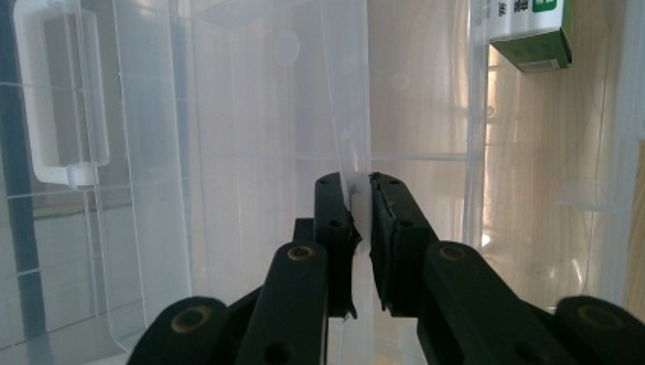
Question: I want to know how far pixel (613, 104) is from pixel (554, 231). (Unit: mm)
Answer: Close to 86 mm.

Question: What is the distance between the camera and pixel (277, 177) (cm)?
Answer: About 20.1 cm.

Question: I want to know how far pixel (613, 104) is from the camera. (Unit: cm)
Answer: It's about 19.5 cm away.

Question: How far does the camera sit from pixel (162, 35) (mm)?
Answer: The depth is 228 mm.

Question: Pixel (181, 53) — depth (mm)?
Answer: Somewhere near 223 mm.

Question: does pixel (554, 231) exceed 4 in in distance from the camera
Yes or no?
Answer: yes

